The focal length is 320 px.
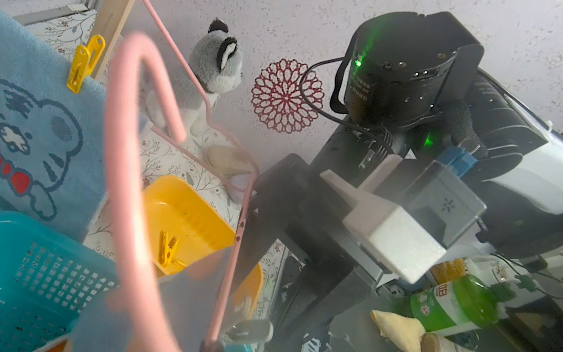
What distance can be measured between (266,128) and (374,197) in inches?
27.01

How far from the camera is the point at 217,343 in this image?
0.313ft

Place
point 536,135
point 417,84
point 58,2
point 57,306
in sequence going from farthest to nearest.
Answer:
point 58,2 → point 57,306 → point 536,135 → point 417,84

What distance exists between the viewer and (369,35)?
24.5 cm

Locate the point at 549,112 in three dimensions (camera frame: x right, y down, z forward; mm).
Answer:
(487, -112, 756)

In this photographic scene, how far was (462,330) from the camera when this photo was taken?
2.903 ft

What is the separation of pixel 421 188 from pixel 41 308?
0.416 metres

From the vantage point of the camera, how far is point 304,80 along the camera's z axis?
2.518 ft

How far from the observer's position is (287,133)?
846 millimetres

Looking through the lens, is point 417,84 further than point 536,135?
No

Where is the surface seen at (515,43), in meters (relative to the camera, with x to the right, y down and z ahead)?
(0.398, -0.221, 0.694)

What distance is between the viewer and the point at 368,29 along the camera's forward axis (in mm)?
248

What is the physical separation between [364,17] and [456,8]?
0.492ft

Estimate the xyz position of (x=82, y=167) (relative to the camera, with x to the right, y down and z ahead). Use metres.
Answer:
(-0.217, -0.009, 0.313)

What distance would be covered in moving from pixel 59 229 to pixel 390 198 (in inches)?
14.93

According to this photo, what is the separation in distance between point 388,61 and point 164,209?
0.445 meters

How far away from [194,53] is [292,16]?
0.232m

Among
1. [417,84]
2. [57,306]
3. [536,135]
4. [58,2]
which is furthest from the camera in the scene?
[58,2]

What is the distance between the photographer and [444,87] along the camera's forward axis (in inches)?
9.48

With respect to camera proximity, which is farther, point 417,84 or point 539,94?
point 539,94

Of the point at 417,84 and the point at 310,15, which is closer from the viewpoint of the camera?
the point at 417,84

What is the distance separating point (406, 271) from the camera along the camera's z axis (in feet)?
0.532

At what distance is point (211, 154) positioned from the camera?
70.4cm
